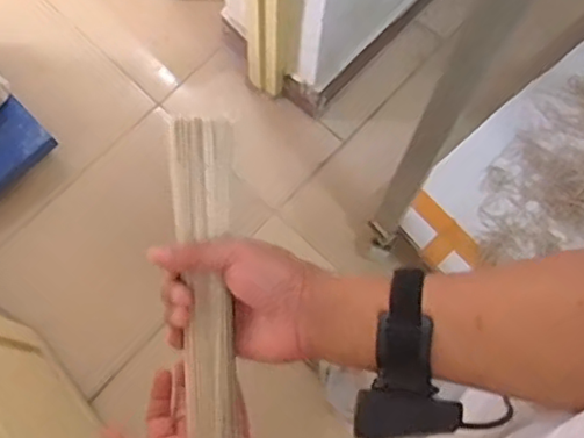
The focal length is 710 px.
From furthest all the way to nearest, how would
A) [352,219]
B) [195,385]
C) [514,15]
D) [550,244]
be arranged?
[514,15], [352,219], [550,244], [195,385]

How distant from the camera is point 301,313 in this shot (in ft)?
1.634

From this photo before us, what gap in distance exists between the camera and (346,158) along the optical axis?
1698 mm

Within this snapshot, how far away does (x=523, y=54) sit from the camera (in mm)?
1941

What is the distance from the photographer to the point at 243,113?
166.5 centimetres

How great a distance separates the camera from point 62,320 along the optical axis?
1.567 meters

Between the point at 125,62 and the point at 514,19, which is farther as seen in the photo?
the point at 514,19

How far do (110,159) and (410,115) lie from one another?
73.0cm

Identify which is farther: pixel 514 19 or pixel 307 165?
pixel 514 19

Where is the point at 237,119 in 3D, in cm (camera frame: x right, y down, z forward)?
(-12.9, -23.5, 165.8)

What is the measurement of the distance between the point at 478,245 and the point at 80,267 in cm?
87.8

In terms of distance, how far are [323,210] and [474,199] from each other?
33.9 centimetres

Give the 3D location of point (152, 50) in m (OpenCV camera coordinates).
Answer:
(-0.339, -0.410, 1.705)

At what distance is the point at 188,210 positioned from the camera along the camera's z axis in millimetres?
523

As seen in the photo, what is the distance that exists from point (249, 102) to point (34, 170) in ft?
1.693

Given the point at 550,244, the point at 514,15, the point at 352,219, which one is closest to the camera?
the point at 550,244

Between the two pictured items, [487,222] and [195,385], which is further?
[487,222]

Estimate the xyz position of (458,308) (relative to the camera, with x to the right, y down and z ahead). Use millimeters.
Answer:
(107, 58, 461)

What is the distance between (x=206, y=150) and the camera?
0.526 metres

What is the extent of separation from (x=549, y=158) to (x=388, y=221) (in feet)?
1.278

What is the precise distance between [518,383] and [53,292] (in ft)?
4.317

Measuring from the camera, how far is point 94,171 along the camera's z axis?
163.1 centimetres

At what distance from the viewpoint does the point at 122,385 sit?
1550 millimetres
